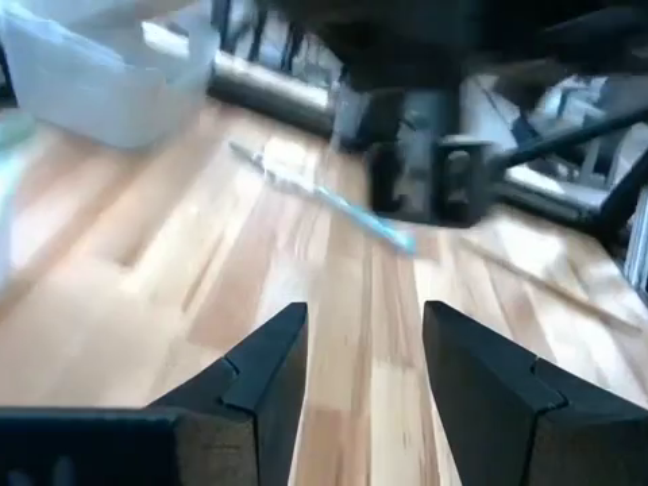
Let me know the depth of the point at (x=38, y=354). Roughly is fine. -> ~24 centimeters
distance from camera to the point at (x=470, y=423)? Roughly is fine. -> ~8 centimeters
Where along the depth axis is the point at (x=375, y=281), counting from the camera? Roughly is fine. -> ~39 centimeters
